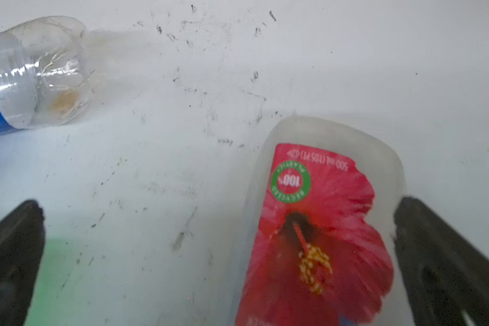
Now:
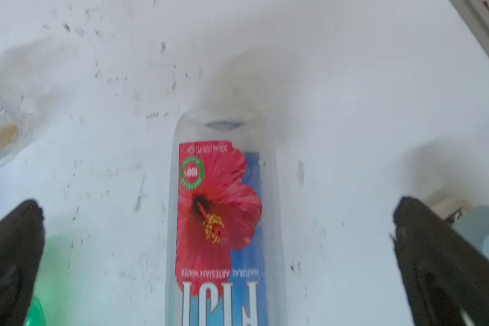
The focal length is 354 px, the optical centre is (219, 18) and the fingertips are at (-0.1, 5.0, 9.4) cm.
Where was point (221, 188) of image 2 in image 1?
[334, 214]
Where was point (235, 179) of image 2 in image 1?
[356, 212]
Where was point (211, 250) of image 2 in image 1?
[305, 302]
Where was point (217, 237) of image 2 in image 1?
[319, 284]
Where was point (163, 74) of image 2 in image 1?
[249, 103]
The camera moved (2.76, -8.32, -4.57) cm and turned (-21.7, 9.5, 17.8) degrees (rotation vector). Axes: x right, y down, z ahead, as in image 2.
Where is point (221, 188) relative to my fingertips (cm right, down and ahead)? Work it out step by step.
Same point in image 1: (334, 214)
Lens distortion: small
Without the rotation = (334, 214) rotated by (21.7, -9.5, -17.8) degrees = (291, 32)
Parallax in y = 32 - 188 = -156 px
Pixels from centre = 32 - 18 = 14 px
Depth = (focal length * move down - pixels from centre * move ahead) / parallax = (354 * (-8.32) - 14 * (-4.57)) / (-156) = (-2945.28 - (-63.98)) / (-156) = -2881.3 / (-156) = 18.5 cm
Right of the camera ~ 0.1 cm
Down from the camera ~ 8.3 cm
Offset = (right, down, depth) - fingertips = (0.1, 8.3, 18.5) - (-0.1, 5.0, 9.4) = (0.2, 3.3, 9.1) cm
Between the fingers? no
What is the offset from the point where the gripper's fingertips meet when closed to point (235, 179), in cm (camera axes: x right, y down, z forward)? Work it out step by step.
Same point in image 1: (356, 212)
Lens distortion: small
Without the rotation = (356, 212) rotated by (21.7, -9.5, -17.8) degrees = (308, 24)
Parallax in y = 24 - 179 = -155 px
Pixels from centre = 24 - 18 = 6 px
Depth = (focal length * move down - pixels from centre * move ahead) / parallax = (354 * (-8.32) - 6 * (-4.57)) / (-155) = (-2945.28 - (-27.42)) / (-155) = -2917.86 / (-155) = 18.8 cm
Right of the camera ~ 0.8 cm
Down from the camera ~ 8.0 cm
Offset = (right, down, depth) - fingertips = (0.8, 8.0, 18.8) - (-0.1, 5.0, 9.4) = (0.9, 3.0, 9.4) cm
Between the fingers? no
